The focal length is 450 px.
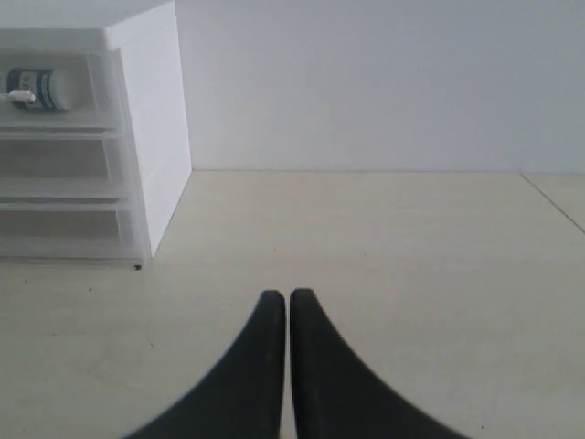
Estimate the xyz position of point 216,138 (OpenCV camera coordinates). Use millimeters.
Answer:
(-113, -94, 678)

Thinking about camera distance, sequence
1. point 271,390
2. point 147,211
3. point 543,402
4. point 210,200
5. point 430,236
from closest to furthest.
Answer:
point 271,390 → point 543,402 → point 147,211 → point 430,236 → point 210,200

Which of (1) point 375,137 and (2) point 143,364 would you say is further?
(1) point 375,137

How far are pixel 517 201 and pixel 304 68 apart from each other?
0.353 m

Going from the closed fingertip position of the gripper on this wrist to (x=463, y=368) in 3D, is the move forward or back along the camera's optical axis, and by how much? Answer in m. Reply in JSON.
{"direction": "forward", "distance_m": 0.249}

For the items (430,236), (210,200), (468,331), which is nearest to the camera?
(468,331)

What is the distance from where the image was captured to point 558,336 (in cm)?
40.2

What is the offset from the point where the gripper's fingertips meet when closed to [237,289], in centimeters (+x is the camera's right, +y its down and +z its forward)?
(-5.4, 5.8, 33.6)

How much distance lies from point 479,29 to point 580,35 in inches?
5.47

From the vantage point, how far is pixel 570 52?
623 millimetres

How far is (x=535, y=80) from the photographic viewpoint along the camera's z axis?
0.640 metres

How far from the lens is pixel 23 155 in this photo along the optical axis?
432 millimetres

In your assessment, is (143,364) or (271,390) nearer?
(271,390)

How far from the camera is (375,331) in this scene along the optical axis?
1.328ft

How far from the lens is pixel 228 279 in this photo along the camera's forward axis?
47.2cm

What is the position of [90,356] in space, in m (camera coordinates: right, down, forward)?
(-0.166, 0.129, 0.377)

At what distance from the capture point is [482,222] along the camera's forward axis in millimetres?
585

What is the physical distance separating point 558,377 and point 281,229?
320mm

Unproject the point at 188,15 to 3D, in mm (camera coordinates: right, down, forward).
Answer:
(-135, -245, 598)

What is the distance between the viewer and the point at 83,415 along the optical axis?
1.071 feet

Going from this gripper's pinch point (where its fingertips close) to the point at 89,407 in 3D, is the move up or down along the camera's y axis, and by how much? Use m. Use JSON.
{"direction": "down", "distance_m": 0.119}

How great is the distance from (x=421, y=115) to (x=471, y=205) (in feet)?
0.485

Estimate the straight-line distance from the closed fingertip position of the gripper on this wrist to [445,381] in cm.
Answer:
28.8

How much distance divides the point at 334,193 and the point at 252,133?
0.496ft

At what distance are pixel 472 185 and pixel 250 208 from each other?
339mm

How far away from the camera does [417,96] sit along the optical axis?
0.650 m
